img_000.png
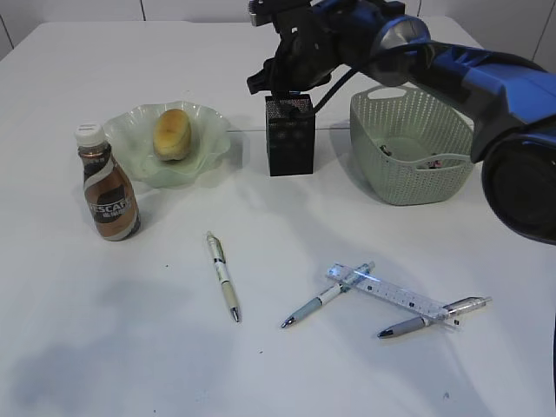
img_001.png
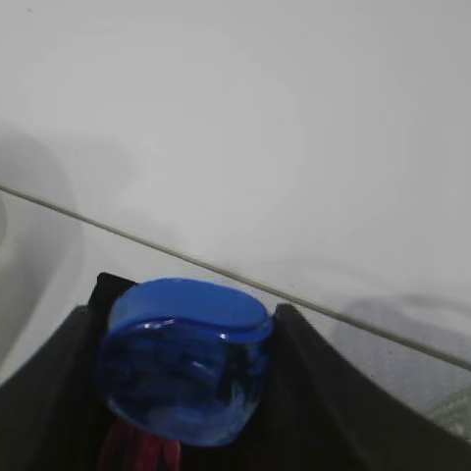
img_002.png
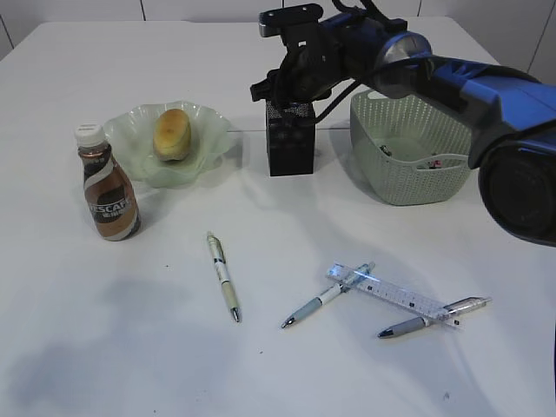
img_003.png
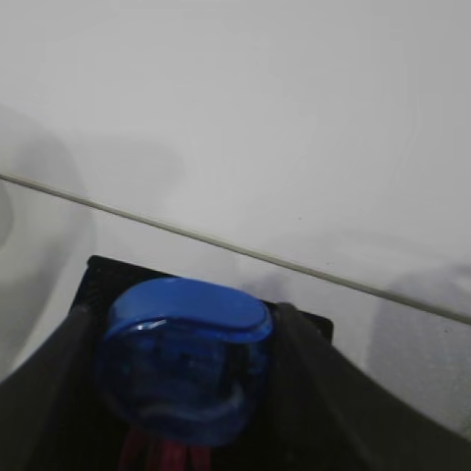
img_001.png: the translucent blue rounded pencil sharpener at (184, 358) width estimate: 0.037m
